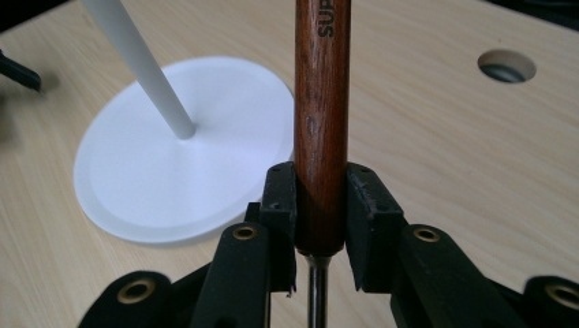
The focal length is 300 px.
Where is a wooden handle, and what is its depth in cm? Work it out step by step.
Pixel: (322, 17)
Edge pixels: (295, 126), (345, 128)
Apparent size = √((345 − 295)² + (128 − 126)²) = 50 px
Real size ≈ 1.5 cm
Distance = focal length × real size / apparent size = 300 × 1.5 / 50 = 9.0 cm
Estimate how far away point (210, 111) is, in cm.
28.4
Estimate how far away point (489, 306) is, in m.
0.050
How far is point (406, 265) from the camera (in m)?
0.067
